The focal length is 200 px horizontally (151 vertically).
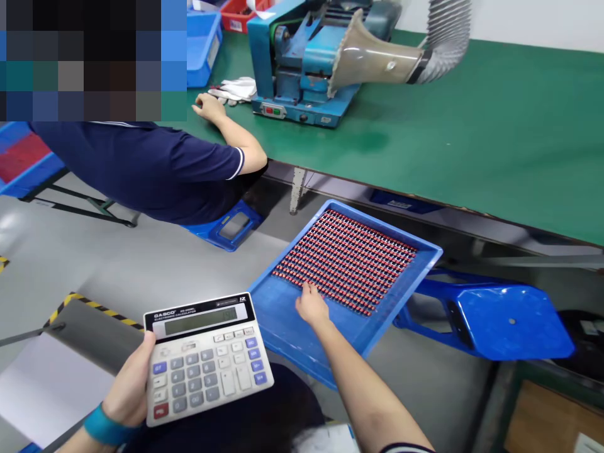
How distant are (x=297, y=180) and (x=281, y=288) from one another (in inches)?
20.87

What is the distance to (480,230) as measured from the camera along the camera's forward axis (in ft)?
4.071

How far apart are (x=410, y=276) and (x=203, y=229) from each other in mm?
788

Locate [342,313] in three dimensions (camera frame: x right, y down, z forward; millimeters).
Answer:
(111, 338, 612)

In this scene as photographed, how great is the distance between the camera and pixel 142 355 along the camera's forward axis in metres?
0.230

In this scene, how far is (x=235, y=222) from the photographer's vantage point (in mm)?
1229

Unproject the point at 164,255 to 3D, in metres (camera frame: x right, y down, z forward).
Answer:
(-0.920, 0.256, 1.172)

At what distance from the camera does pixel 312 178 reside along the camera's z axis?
1185 millimetres

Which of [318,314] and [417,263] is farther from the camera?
[417,263]

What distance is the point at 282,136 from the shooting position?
0.663 meters

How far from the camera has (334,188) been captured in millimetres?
1187

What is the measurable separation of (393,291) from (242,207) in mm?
725

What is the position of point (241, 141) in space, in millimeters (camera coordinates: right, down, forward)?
(-162, -300, 495)

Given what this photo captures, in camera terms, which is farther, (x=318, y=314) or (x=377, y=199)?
(x=377, y=199)

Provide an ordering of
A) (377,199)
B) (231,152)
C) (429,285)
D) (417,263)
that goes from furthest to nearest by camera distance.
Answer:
1. (377,199)
2. (429,285)
3. (417,263)
4. (231,152)

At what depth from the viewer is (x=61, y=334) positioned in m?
1.022

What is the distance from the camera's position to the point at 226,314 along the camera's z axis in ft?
0.982

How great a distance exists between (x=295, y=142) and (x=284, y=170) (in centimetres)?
52.7

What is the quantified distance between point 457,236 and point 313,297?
1.199 meters

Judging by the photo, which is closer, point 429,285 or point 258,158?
point 258,158

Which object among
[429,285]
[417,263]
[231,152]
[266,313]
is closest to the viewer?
[231,152]

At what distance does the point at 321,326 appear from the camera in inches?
16.40

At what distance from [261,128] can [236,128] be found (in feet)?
0.584
